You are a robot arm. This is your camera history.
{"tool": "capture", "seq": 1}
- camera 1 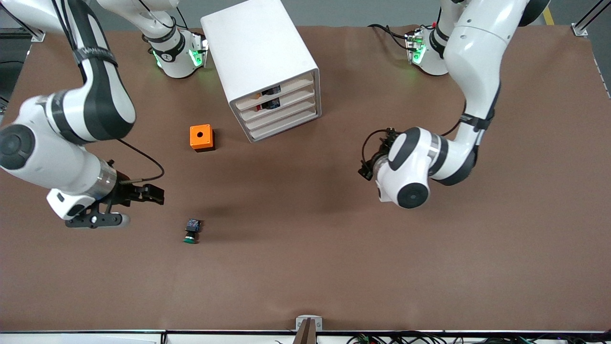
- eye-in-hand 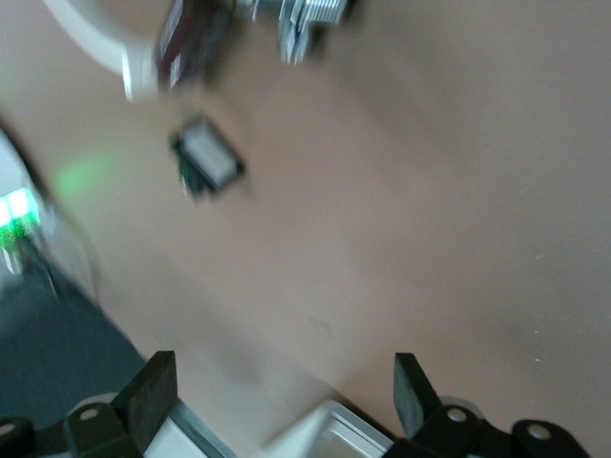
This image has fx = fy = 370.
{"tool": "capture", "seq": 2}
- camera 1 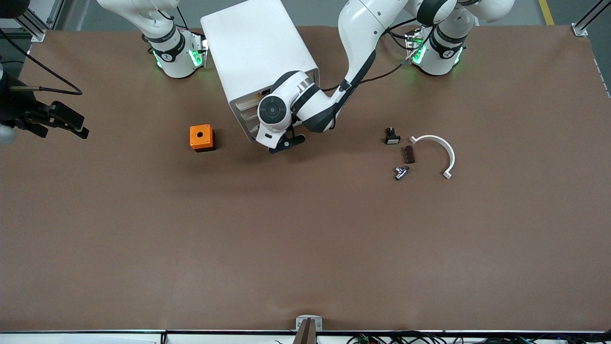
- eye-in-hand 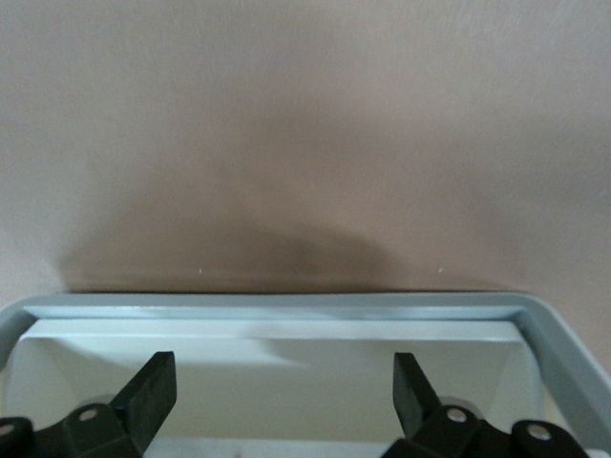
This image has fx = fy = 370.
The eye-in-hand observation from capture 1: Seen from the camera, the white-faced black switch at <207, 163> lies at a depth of 26.1 cm.
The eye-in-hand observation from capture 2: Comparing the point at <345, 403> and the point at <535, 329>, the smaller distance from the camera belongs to the point at <535, 329>.
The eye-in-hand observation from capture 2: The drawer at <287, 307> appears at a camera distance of 18.4 cm.
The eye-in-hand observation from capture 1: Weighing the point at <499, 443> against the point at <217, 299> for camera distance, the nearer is the point at <499, 443>.
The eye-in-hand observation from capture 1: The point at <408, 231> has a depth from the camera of 23.8 cm.
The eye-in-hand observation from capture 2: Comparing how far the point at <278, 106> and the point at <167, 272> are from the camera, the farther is the point at <167, 272>.
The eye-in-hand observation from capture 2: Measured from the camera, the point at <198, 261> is 19.5 cm away.
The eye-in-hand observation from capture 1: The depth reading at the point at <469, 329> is 25.8 cm.
